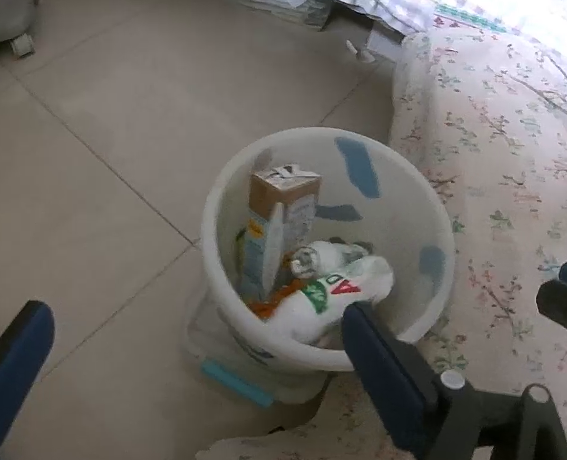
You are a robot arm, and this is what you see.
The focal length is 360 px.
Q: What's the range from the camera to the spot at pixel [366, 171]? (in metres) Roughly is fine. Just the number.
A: 0.31
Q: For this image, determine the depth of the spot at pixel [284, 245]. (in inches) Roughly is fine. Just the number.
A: 11
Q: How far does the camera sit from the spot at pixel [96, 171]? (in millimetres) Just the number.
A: 557
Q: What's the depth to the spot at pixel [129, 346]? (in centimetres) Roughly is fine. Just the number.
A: 45
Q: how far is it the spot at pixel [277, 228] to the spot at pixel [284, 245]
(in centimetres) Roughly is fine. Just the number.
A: 2
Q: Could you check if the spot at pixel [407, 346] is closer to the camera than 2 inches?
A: Nope.
